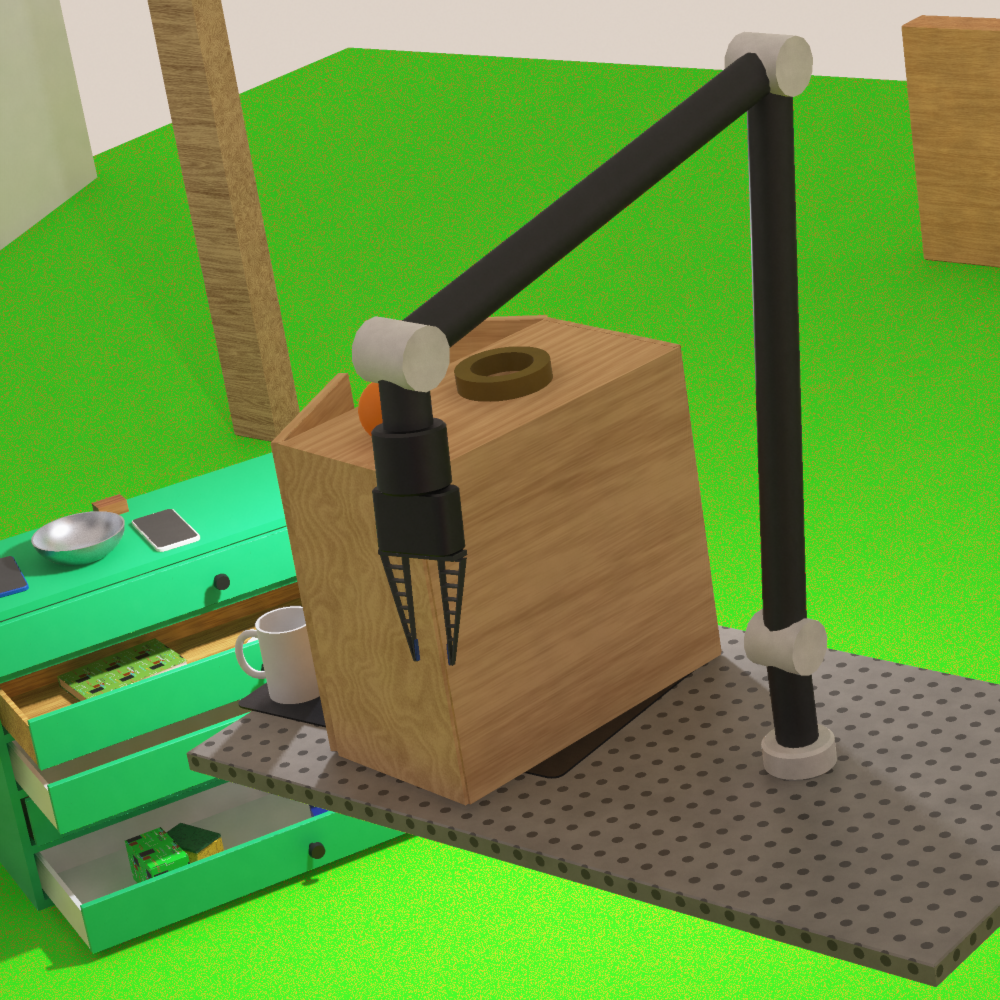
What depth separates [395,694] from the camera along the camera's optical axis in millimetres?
3324

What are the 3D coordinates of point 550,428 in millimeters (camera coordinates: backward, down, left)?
(-3278, -82, -58)

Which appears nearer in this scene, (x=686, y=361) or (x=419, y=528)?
(x=419, y=528)

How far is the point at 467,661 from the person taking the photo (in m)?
3.257

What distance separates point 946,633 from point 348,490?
2.107 m

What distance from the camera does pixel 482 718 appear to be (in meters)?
3.291

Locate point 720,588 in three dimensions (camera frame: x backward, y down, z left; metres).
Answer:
(-5.405, 0.167, -0.416)

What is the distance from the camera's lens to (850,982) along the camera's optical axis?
162.57 inches

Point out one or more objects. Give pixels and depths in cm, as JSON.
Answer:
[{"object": "mug", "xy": [283, 656], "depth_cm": 358.7}]

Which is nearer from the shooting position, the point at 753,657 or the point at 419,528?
the point at 419,528

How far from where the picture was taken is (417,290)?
7.290 m

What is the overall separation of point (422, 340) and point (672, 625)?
896mm

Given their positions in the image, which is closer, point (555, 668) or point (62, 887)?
point (555, 668)

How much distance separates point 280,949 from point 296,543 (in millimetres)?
1268

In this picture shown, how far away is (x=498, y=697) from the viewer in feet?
10.836

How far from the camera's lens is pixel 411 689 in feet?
10.813

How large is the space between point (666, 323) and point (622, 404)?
3.458 meters

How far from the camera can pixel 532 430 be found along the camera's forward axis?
10.690ft
